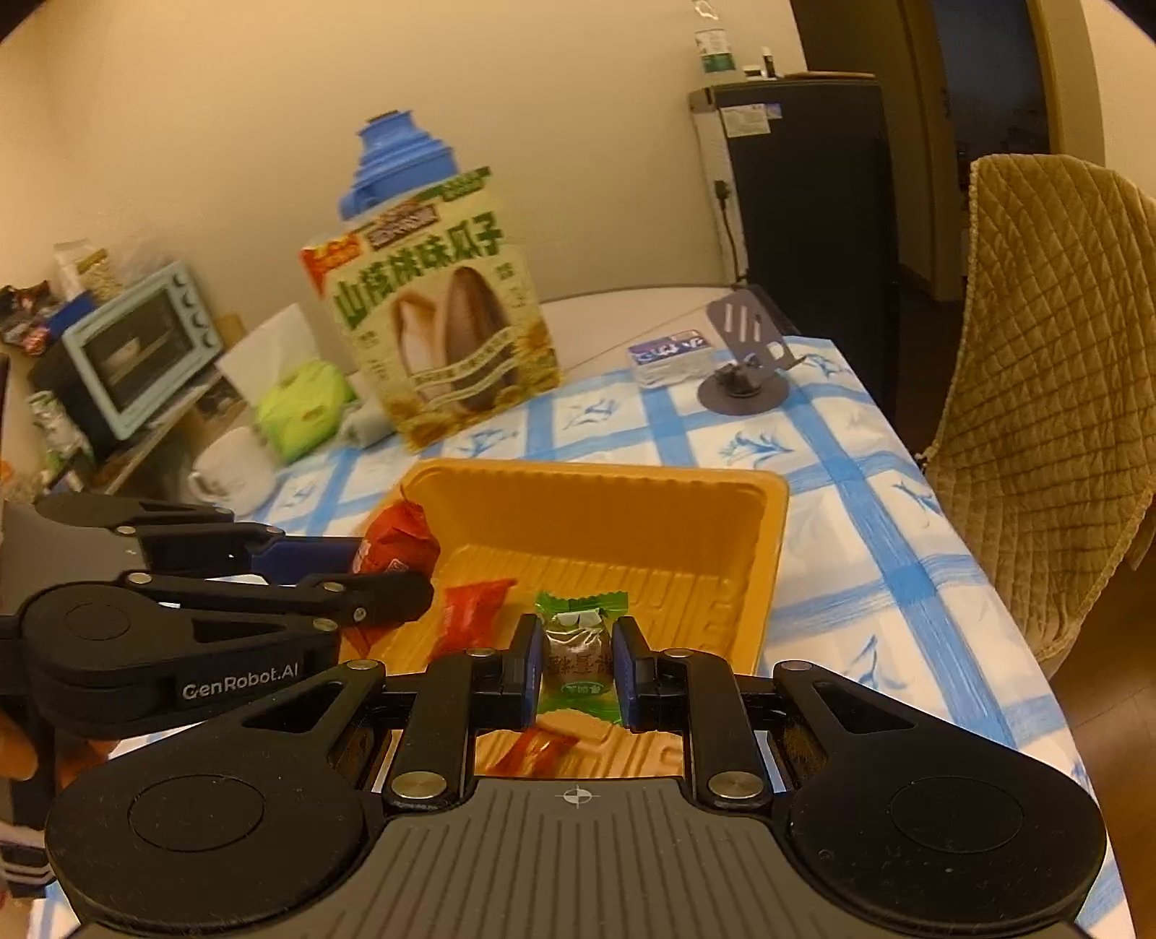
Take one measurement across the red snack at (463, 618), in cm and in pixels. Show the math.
Actual size ≈ 3.2 cm
Endpoints: (443, 613), (495, 626)
Size in the image = √((495 - 443)² + (626 - 613)²) = 54 px
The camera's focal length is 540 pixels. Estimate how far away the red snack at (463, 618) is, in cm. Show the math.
Distance from the camera = focal length · actual size / size in the image = 540 · 3.2 / 54 = 32.0 cm
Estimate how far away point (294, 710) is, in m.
0.073
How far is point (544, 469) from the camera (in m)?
0.350
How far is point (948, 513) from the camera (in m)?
0.695
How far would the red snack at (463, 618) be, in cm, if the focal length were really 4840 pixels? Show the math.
Distance from the camera = focal length · actual size / size in the image = 4840 · 3.2 / 54 = 286.8 cm
